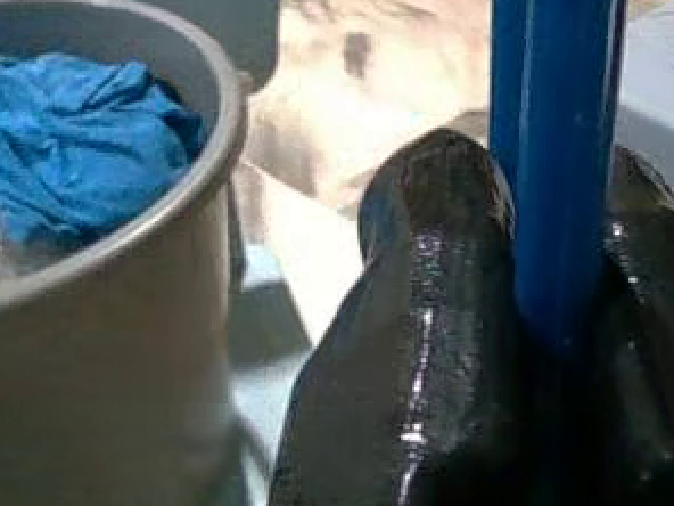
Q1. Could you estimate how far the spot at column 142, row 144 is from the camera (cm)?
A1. It's about 58.9cm away.

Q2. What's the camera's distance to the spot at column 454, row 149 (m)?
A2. Close to 0.083m.

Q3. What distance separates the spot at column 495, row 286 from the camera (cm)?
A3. 6.8cm or so.

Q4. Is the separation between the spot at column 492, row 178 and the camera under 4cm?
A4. no

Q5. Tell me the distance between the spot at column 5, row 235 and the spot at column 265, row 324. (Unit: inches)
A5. The distance is about 12.8in.

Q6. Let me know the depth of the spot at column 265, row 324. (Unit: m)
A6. Around 0.830m.

